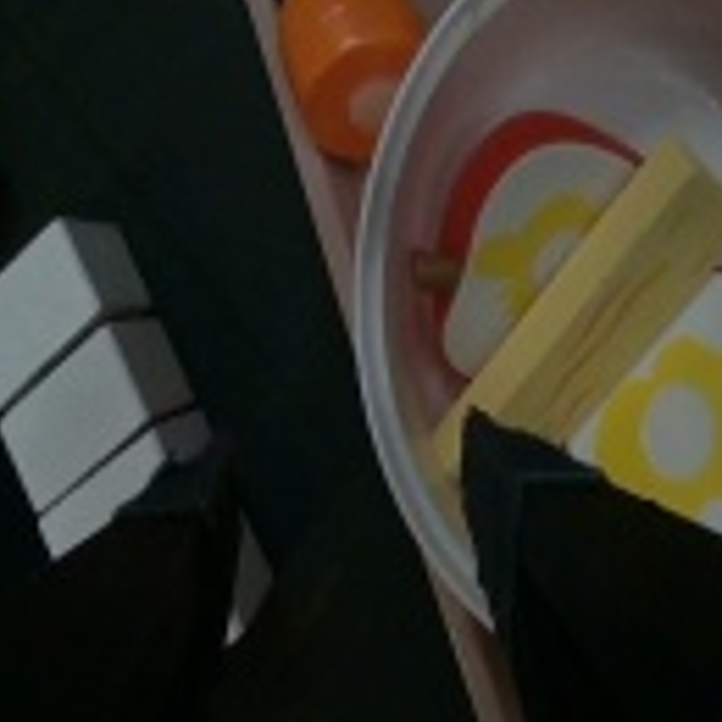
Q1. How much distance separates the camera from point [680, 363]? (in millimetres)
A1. 218

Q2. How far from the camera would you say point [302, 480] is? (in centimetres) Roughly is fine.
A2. 26

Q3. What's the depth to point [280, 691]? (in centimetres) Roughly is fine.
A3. 27

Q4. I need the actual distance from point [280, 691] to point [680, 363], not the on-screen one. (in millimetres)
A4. 137

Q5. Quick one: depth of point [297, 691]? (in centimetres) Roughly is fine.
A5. 27

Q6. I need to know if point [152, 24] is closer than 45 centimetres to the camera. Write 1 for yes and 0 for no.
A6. 1

